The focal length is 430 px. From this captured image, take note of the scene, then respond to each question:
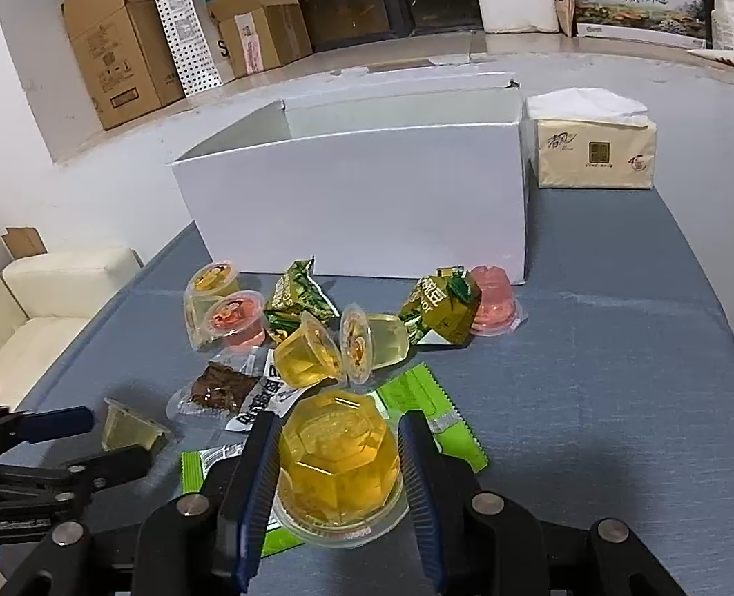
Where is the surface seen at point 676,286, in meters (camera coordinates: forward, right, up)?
(0.260, 0.235, 0.011)

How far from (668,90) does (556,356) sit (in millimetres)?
462

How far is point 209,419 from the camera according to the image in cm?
24.9

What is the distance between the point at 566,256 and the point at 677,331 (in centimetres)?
11.0

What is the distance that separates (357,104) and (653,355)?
38.7cm

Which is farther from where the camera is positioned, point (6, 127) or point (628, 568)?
point (6, 127)

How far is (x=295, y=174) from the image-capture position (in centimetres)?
29.5

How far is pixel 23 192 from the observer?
83.9 cm

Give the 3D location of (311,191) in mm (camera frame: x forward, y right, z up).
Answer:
(300, -39, 78)

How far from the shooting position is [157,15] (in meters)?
0.731

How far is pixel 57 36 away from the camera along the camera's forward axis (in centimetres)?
68.2

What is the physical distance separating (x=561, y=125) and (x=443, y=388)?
29.1cm

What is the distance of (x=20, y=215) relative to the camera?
0.905 metres

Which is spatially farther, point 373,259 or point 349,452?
point 373,259

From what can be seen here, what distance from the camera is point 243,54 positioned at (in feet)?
2.727

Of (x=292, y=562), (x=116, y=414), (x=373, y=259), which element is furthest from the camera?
(x=373, y=259)

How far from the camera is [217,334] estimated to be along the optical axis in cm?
27.6

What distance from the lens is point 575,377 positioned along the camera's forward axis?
222mm

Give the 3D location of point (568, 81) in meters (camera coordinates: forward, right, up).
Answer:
(0.455, 0.265, 0.282)

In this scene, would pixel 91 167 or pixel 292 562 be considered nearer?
pixel 292 562

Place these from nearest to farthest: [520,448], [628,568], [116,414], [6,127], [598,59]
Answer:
[628,568], [520,448], [116,414], [598,59], [6,127]

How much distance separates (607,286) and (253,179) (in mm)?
277

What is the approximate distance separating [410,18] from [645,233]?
2.914ft
